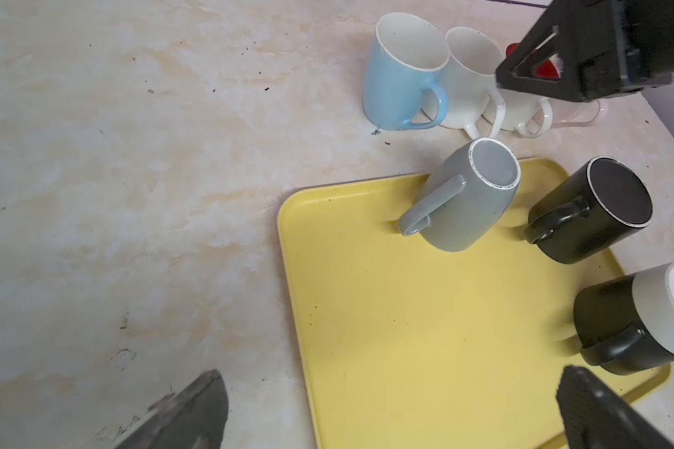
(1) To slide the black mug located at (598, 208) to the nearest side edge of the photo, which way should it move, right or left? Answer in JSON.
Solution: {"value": "right"}
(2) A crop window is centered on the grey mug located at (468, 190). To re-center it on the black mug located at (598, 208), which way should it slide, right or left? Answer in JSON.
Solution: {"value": "right"}
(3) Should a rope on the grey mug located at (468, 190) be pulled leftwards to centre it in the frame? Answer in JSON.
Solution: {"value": "yes"}
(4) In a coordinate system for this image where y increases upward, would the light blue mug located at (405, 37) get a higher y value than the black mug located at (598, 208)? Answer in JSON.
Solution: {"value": "yes"}
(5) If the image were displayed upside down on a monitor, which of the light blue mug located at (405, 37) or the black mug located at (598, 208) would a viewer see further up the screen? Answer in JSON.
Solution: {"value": "the black mug"}
